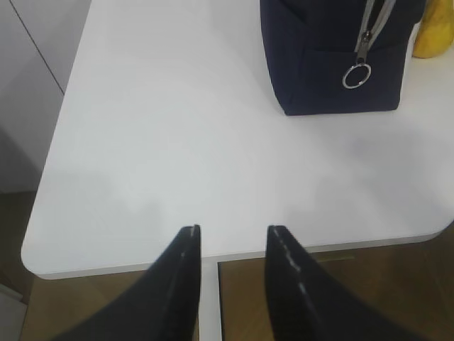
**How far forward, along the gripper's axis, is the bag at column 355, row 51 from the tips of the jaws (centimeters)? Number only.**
27

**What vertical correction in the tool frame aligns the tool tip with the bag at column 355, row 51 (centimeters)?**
5 up

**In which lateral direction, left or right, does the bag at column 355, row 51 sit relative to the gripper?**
right

